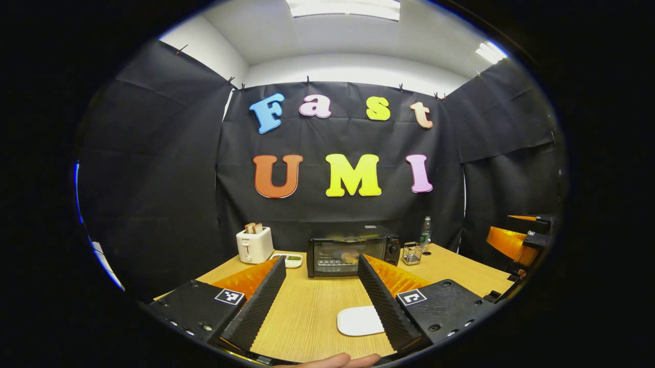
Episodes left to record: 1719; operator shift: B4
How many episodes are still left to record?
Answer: 1719 episodes
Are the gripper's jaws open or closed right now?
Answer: They are open.
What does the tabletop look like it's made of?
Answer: It seems to be made of light-coloured wood.
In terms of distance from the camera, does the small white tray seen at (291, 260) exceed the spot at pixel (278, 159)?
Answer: No
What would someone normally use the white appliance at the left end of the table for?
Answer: It is normally used for toasting slices of bread.
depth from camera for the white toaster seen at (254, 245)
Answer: About 58 cm.
